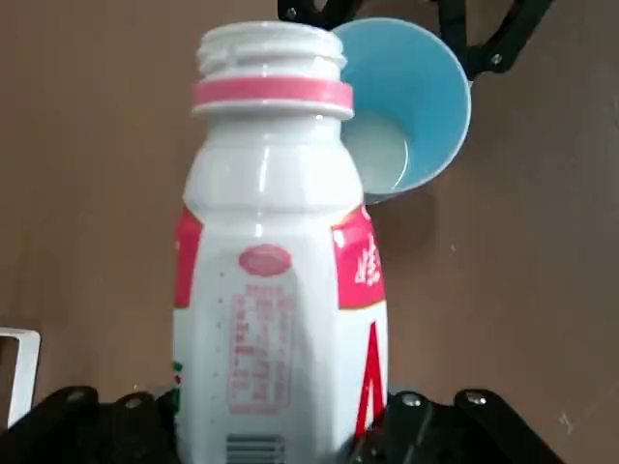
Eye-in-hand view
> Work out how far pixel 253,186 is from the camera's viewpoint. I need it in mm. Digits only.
86
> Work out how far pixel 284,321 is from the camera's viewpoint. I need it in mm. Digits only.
84
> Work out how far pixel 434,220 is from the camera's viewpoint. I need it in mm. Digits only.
233
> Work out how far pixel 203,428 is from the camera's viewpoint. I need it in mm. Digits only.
86
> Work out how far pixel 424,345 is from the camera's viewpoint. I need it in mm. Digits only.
226
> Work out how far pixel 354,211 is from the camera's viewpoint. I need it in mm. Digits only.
93
